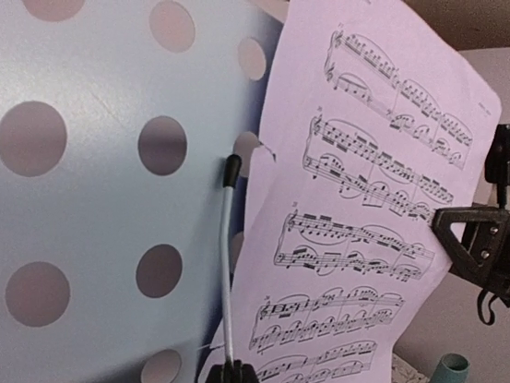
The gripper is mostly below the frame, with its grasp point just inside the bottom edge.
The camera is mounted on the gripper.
Prompt: Left or right: where is the sheet-music page @ (363,212) relative to the jaws?
a: left b: right
Response: b

Prompt: How far is the pale-blue music stand @ (77,231) from where the picture was taken?
a: 4 centimetres b: 2 centimetres c: 8 centimetres
Response: c

Prompt: Camera view: the pale-blue music stand @ (77,231) left or right of the gripper?
a: left b: right
Response: a

